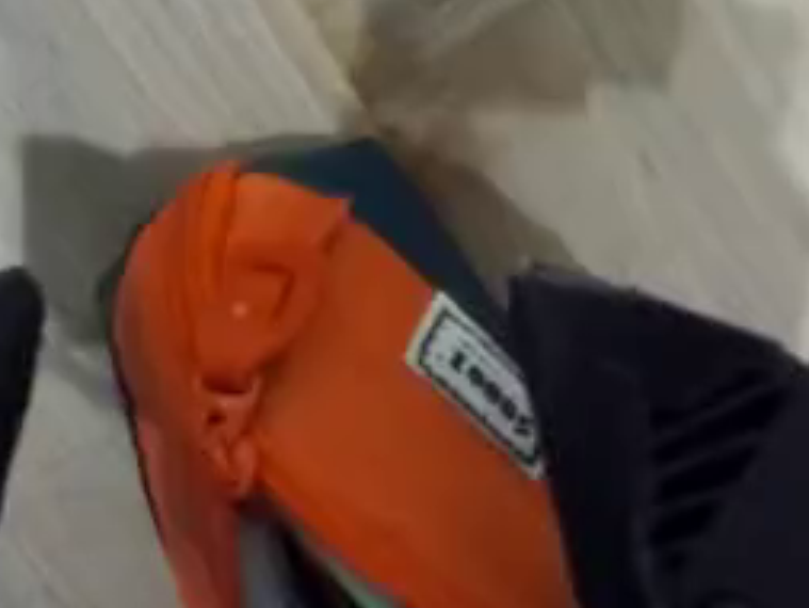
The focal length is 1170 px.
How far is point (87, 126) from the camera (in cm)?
27.0
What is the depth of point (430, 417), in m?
0.219
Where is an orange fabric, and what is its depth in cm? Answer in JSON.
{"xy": [292, 417], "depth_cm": 20.8}
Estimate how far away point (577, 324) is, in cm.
17.0
